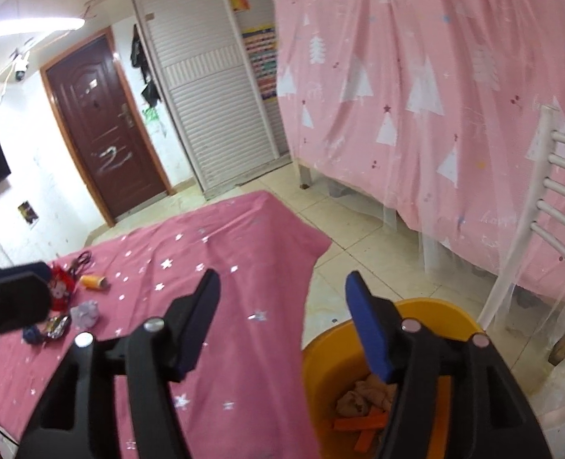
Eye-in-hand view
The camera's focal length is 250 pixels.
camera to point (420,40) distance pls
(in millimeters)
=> It's 613 millimeters away.
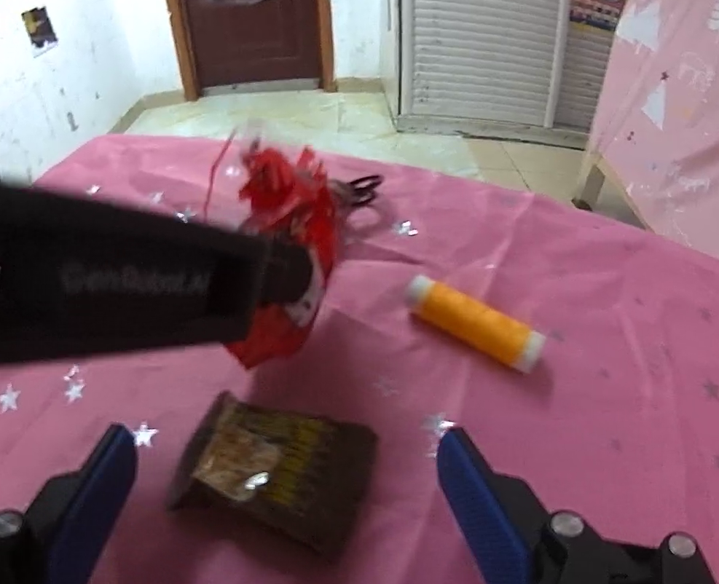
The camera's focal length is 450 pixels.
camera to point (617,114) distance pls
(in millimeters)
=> It's 1283 millimeters away.
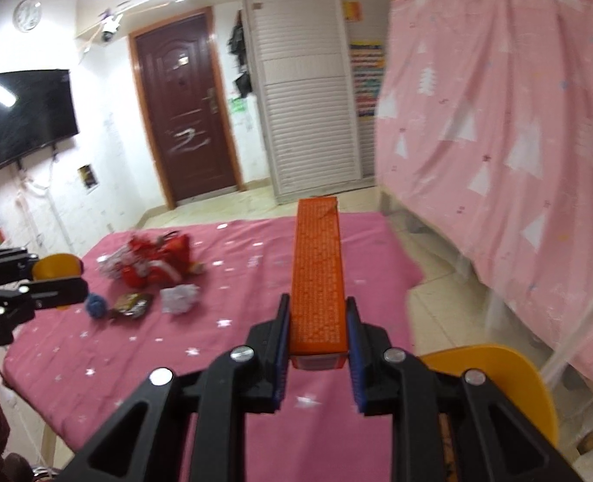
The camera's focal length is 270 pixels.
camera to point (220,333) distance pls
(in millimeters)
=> It's 233 millimeters away.
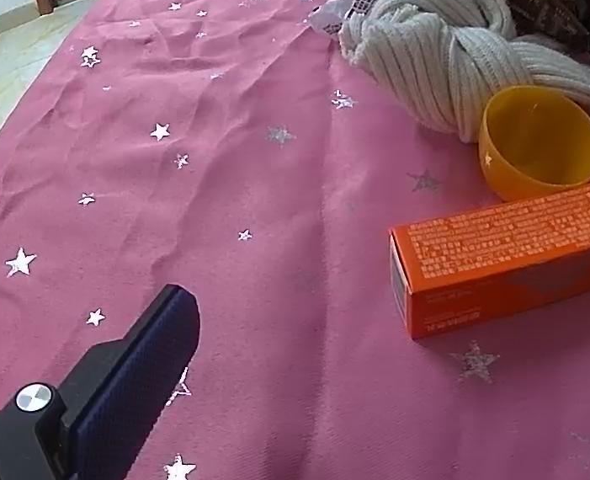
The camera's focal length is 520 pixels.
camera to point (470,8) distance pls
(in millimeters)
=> It's 182 millimeters away.
